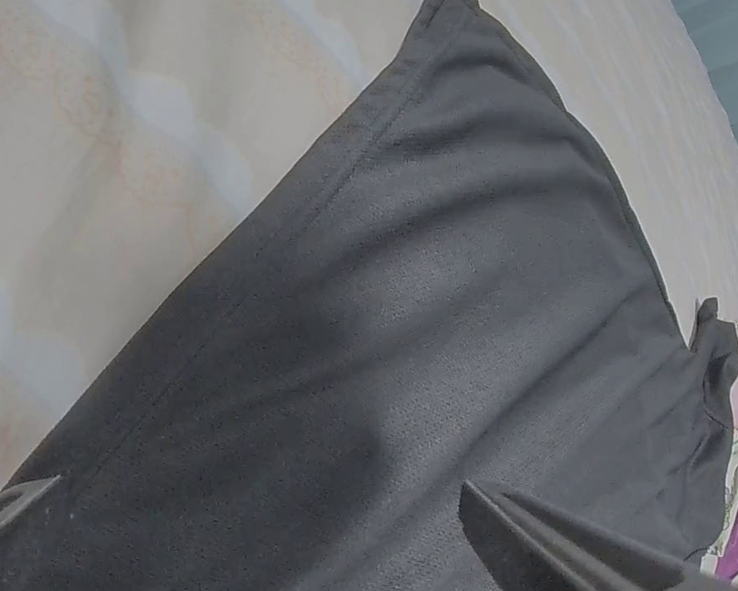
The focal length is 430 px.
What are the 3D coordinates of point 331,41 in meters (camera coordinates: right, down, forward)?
(-0.011, -0.098, 0.153)

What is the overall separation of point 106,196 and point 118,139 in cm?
1.7

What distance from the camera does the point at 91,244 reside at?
9.6 centimetres

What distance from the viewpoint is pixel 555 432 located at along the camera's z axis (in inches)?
8.59

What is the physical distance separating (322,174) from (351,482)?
0.335 feet

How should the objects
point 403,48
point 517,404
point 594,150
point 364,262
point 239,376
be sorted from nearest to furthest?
point 239,376
point 364,262
point 403,48
point 517,404
point 594,150

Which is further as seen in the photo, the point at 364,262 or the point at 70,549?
the point at 364,262

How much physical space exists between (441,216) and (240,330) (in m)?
0.096

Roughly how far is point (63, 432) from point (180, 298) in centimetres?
4.7

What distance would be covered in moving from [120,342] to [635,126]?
0.445m

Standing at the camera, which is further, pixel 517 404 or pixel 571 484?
pixel 571 484

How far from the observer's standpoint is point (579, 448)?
236 millimetres

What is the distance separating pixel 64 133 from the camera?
0.092 metres

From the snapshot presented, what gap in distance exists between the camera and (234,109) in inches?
4.92

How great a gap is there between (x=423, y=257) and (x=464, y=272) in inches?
0.91

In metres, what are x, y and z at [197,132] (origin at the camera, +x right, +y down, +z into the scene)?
(-0.050, -0.049, 0.117)

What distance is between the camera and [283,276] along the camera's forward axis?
12.9cm

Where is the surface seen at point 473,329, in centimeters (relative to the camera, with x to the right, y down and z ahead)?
(4.3, 1.4, 18.0)

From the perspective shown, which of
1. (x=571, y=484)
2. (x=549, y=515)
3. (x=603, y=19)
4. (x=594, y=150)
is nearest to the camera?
(x=549, y=515)

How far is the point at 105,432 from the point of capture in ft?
0.304

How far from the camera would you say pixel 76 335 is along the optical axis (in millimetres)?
92

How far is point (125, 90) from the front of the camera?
0.339ft

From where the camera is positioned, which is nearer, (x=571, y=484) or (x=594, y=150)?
(x=571, y=484)
